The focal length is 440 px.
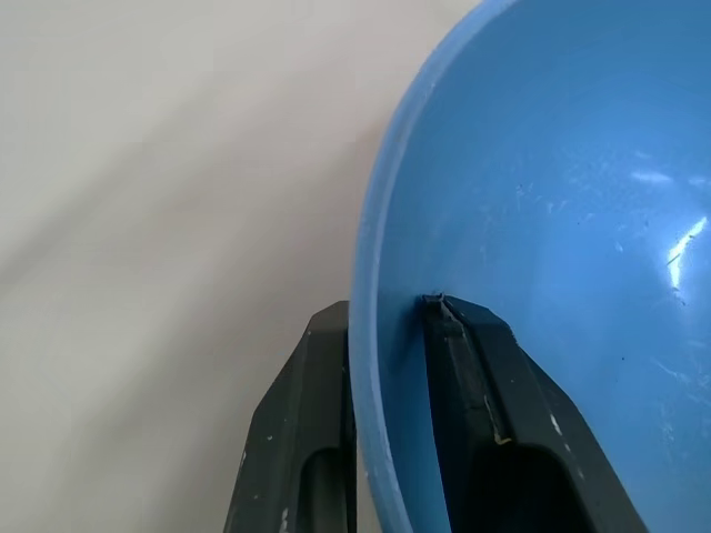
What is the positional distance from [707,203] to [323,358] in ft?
0.389

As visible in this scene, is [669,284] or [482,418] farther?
[669,284]

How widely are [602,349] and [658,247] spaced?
0.034 m

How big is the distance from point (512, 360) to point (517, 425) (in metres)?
0.012

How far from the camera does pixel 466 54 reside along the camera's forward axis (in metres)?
0.068

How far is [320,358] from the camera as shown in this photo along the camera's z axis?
70 mm

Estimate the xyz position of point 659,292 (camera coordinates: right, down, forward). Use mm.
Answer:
(85, 7, 119)

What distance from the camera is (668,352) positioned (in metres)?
0.116

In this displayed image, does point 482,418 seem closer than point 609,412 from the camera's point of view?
Yes

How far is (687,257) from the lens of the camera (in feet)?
0.396

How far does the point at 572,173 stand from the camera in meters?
0.110

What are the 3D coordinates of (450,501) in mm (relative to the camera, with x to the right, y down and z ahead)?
(16, 38, 71)

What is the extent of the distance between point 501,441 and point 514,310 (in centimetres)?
5.6

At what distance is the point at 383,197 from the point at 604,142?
79 millimetres

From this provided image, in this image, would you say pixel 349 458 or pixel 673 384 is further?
pixel 673 384

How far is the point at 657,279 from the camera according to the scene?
11.9 centimetres

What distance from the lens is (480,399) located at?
64mm

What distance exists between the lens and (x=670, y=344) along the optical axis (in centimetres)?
11.7

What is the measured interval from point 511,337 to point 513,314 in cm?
4.0

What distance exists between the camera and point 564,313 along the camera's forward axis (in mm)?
113

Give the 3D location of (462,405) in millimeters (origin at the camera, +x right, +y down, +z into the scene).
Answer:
(16, 20, 63)
